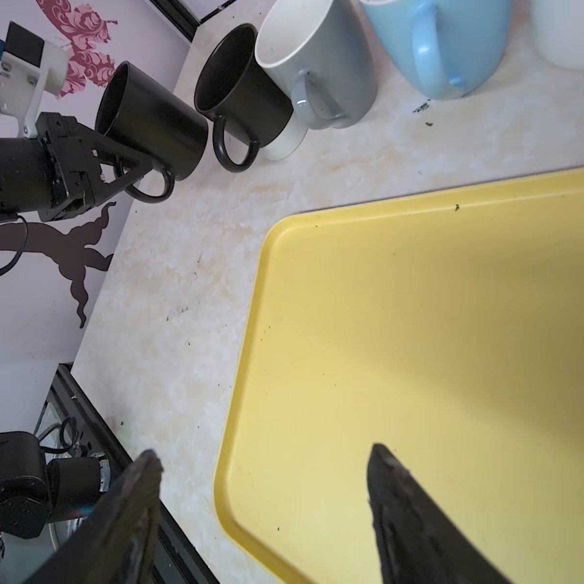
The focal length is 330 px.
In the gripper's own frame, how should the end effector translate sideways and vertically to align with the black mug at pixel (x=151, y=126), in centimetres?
left by 11.4 centimeters, up by 7.1 centimeters
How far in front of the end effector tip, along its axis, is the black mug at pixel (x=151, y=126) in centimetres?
around 29.0 centimeters
